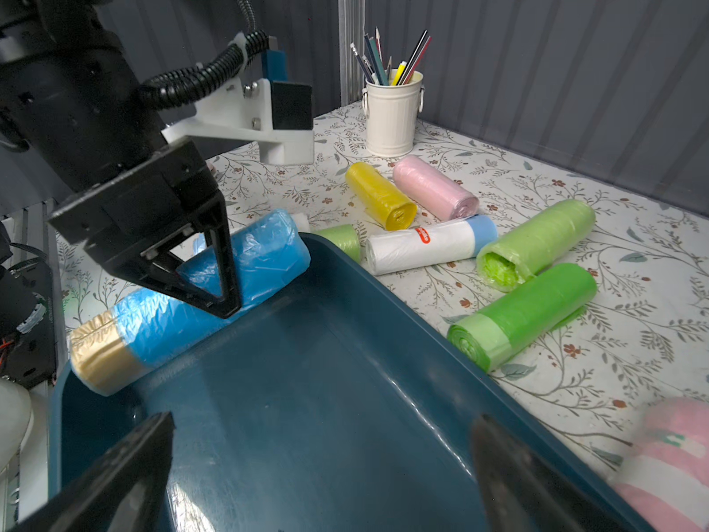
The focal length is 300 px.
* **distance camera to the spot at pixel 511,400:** 197 millimetres
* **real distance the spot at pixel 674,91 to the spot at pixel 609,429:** 419 millimetres
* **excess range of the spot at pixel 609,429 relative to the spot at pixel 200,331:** 76 millimetres
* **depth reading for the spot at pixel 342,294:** 299 millimetres
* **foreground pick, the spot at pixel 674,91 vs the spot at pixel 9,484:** the spot at pixel 9,484
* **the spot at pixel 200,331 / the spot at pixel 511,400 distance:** 199 millimetres
